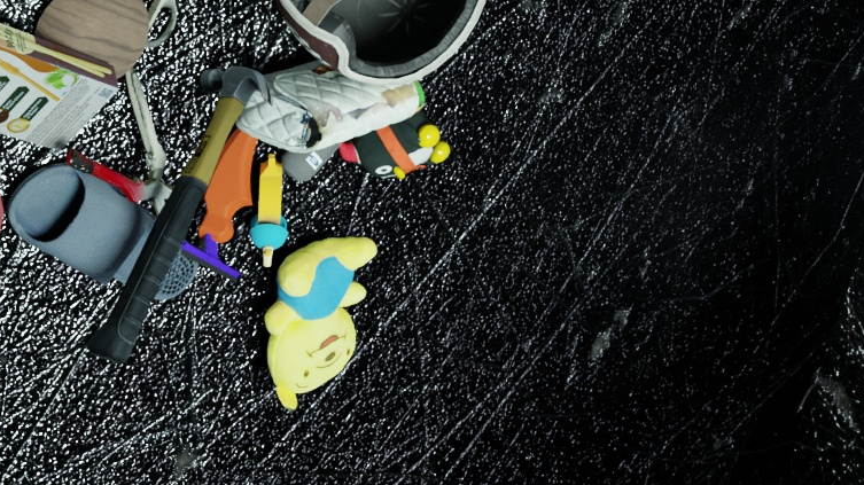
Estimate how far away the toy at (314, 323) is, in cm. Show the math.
Edge pixels: (332, 237), (293, 410)
Physical size parallel to the image plane ≈ 22.8 cm
Apparent size = √((332 - 293)² + (410 - 237)²) = 177 px
Focal length ≈ 1050 px
Depth = focal length × physical size / apparent size = 1050 × 22.8 / 177 = 135.3 cm
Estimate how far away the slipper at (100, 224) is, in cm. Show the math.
Edge pixels: (18, 185), (191, 283)
Physical size parallel to the image plane ≈ 21.2 cm
Apparent size = √((191 - 18)² + (283 - 185)²) = 199 px
Depth = focal length × physical size / apparent size = 1050 × 21.2 / 199 = 111.9 cm
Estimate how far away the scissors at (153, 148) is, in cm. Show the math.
Edge pixels: (137, 73), (67, 163)
Physical size parallel to the image plane ≈ 11.9 cm
Apparent size = √((137 - 67)² + (163 - 73)²) = 114 px
Depth = focal length × physical size / apparent size = 1050 × 11.9 / 114 = 109.6 cm
